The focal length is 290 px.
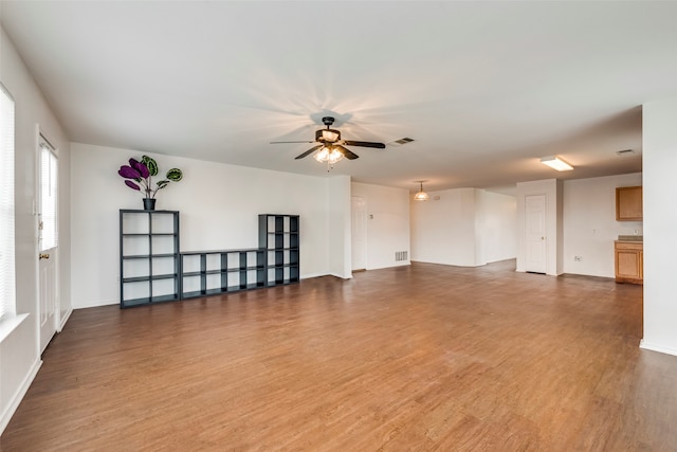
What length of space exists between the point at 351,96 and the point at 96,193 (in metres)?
4.57

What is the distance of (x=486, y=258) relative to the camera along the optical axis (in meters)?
9.79

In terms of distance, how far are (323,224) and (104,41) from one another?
5.92 metres

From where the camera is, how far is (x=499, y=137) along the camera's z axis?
4.24 meters

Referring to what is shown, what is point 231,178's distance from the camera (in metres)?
6.14

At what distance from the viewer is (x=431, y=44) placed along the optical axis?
82.5 inches

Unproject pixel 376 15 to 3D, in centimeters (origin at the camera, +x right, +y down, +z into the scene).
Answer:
(23, -130, 180)

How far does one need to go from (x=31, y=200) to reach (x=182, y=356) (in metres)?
1.95

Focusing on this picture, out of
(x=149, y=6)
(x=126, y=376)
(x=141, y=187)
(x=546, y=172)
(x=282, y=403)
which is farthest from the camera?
(x=546, y=172)

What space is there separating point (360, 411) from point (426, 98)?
113 inches

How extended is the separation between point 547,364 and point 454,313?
63.0 inches

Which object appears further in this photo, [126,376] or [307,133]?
[307,133]

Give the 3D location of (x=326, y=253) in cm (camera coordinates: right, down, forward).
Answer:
(-32, 73, 775)

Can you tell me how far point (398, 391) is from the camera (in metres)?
2.35

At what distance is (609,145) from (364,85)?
451 cm

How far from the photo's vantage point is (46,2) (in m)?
1.72

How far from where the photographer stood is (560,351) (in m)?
3.05

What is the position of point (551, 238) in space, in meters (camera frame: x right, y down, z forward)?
(5.61, 0.33, 7.67)

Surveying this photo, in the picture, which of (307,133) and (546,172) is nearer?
(307,133)

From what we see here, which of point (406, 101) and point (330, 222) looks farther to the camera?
point (330, 222)

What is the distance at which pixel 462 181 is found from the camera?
810cm

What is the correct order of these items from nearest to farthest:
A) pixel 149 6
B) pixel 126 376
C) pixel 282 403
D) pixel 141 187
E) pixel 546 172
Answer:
pixel 149 6 → pixel 282 403 → pixel 126 376 → pixel 141 187 → pixel 546 172

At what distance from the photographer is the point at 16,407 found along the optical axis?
6.92 feet
